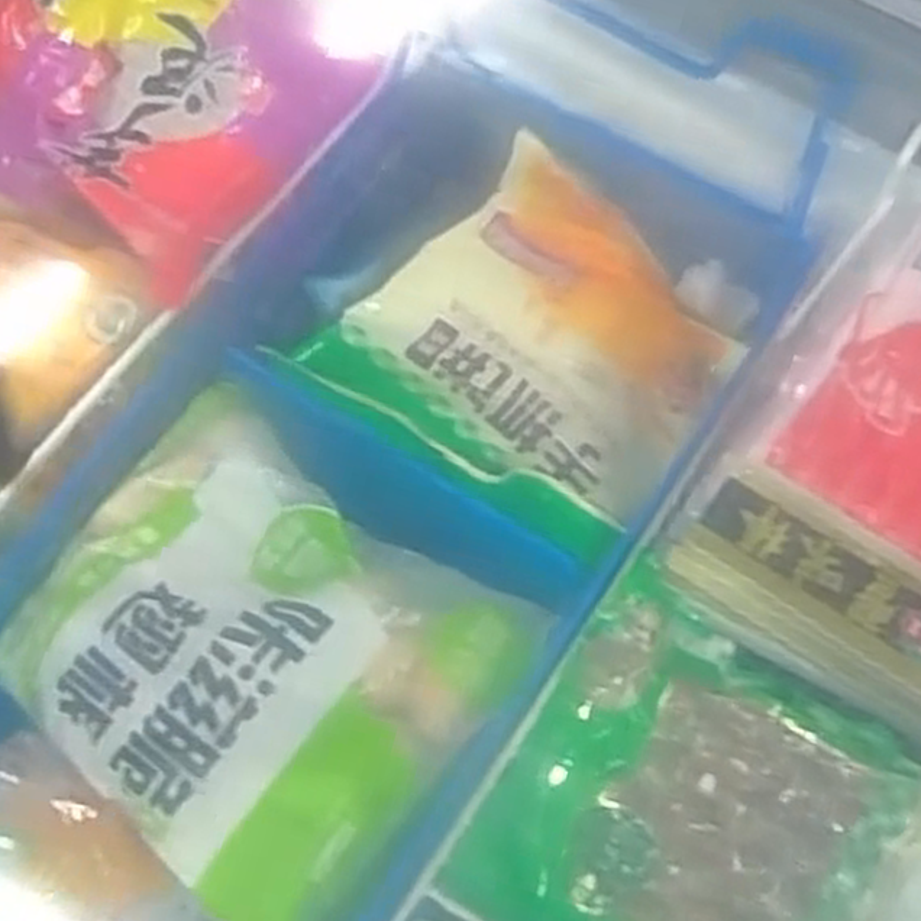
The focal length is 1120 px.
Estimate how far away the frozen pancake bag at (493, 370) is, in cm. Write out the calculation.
Endpoints: (412, 251), (683, 448)
Physical size ≈ 20.4 cm
Size in pixels = √((683 - 412)² + (448 - 251)²) = 335 px
Distance from the camera = focal length · physical size / size in pixels = 1120 · 20.4 / 335 = 68.2 cm
